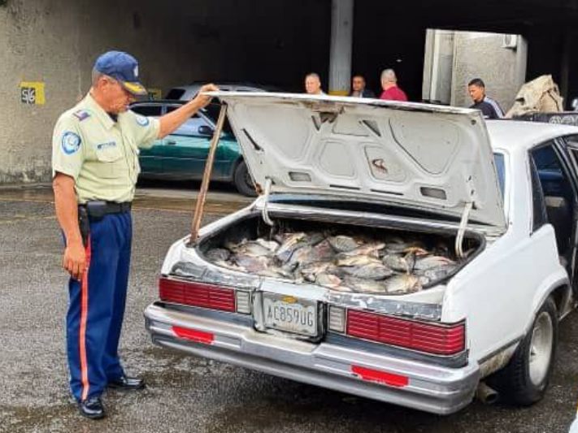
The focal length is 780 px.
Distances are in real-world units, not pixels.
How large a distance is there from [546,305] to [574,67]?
25.6 meters

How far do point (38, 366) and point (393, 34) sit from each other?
22.2 meters

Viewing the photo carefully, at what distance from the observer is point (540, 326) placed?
13.8ft

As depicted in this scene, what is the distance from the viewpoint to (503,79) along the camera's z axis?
987 inches

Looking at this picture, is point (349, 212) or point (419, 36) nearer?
point (349, 212)

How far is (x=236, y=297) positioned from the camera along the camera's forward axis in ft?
12.5

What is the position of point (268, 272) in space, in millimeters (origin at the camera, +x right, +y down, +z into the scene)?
(-106, 293, 4066)

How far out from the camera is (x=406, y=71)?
2766 centimetres

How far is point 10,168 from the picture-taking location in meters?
13.2

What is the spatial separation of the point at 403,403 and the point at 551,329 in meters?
1.33

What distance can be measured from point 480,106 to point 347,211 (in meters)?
4.59

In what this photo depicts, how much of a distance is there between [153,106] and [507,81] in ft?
50.5

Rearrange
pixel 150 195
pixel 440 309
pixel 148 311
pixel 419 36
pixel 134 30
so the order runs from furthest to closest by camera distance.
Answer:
1. pixel 419 36
2. pixel 134 30
3. pixel 150 195
4. pixel 148 311
5. pixel 440 309

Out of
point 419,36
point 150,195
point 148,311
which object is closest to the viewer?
point 148,311

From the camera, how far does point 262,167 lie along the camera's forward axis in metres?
4.59

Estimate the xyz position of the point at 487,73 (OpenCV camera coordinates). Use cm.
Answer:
(659, -476, 2595)

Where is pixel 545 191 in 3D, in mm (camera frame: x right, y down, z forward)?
(1579, -155, 4800)

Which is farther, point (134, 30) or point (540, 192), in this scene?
point (134, 30)

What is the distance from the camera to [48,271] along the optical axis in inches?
272

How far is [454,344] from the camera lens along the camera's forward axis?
3.31m

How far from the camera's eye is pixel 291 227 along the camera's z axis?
4785mm

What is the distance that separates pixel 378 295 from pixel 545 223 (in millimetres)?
1272
